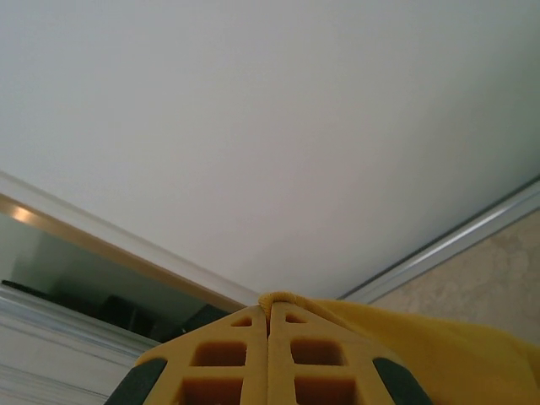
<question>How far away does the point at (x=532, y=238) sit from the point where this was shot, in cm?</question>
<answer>45 cm.</answer>
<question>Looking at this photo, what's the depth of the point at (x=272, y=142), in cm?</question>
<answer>55 cm.</answer>
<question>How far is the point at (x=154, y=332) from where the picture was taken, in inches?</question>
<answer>149 in.</answer>
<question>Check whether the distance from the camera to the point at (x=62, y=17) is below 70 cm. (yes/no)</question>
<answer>Yes.</answer>
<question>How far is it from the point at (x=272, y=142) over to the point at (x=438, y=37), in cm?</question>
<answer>27 cm.</answer>
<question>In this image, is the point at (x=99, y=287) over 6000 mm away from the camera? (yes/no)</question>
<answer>No.</answer>
